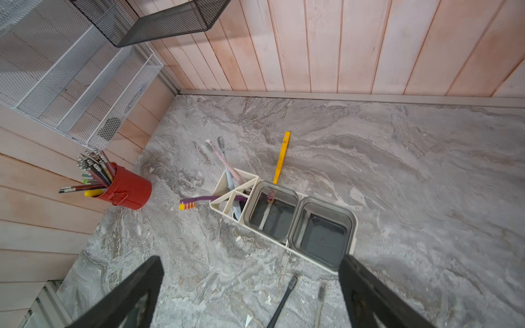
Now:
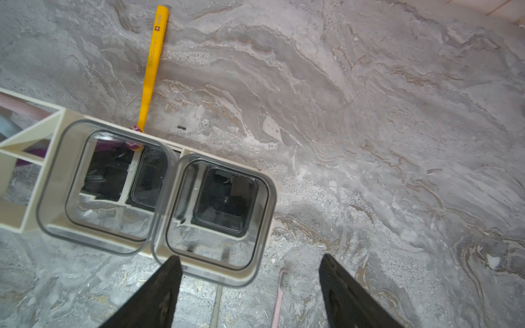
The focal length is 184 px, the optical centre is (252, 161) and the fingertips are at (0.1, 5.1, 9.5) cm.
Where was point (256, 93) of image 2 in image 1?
[344, 173]
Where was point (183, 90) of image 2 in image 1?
[296, 171]
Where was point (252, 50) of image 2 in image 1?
[340, 148]
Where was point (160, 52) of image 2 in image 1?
[285, 152]
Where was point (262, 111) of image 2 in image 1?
[349, 184]
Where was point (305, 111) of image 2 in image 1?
[385, 185]
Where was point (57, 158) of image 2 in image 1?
[253, 195]
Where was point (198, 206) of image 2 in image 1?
[303, 243]
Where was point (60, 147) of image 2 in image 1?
[254, 191]
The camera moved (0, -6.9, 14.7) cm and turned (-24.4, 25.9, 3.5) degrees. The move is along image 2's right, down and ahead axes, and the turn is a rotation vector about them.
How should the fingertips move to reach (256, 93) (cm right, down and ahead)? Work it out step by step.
Same point in image 1: (344, 173)
Lens distortion: small
Without the rotation = (344, 173) rotated by (24.4, -25.9, -3.5) degrees = (254, 90)
Parallax in y = 90 − 93 = -3 px, too small to triangulate
Depth ≈ 25.2 cm
Right of the camera ≈ 0.6 cm
Down from the camera ≈ -8.7 cm
Offset = (right, down, depth) − fingertips = (0.6, -8.7, 25.2) − (0.1, 5.1, 9.5) = (0.5, -13.8, 15.7) cm
Between the fingers? no
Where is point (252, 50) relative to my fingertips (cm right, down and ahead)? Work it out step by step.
Same point in image 1: (340, 148)
Lens distortion: small, but non-square pixels can throw off triangulation
Depth ≈ 25.5 cm
Right of the camera ≈ 0.1 cm
Down from the camera ≈ -14.4 cm
Offset = (right, down, depth) − fingertips = (0.1, -14.4, 25.5) − (0.1, 5.1, 9.5) = (0.0, -19.5, 16.0) cm
Between the fingers? no
